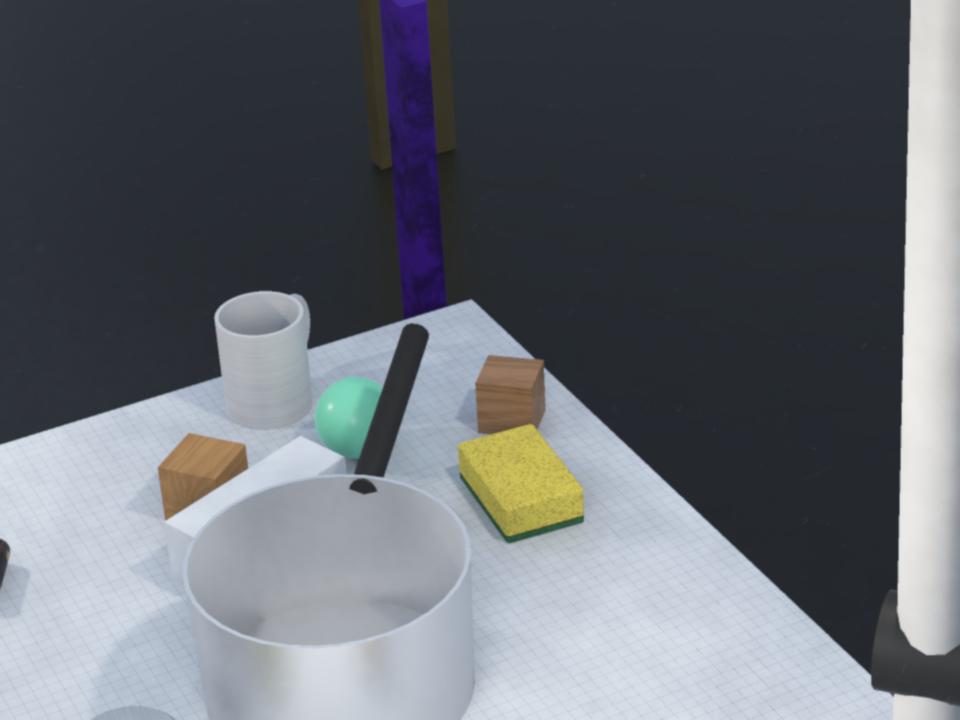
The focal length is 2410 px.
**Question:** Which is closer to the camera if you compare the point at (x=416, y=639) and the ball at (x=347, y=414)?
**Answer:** the point at (x=416, y=639)

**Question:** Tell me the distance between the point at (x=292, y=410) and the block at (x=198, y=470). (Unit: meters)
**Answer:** ~0.16 m

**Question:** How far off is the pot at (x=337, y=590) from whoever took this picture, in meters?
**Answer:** ~1.80 m

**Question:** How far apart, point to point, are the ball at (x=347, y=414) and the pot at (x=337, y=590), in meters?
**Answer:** ~0.18 m

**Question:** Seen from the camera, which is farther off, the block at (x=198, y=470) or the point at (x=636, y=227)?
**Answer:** the point at (x=636, y=227)

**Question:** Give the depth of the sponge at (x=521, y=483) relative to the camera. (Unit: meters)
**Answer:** ~1.87 m

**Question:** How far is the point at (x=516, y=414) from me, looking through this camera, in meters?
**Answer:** ~1.98 m

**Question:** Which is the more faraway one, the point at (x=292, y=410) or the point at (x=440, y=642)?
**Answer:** the point at (x=292, y=410)

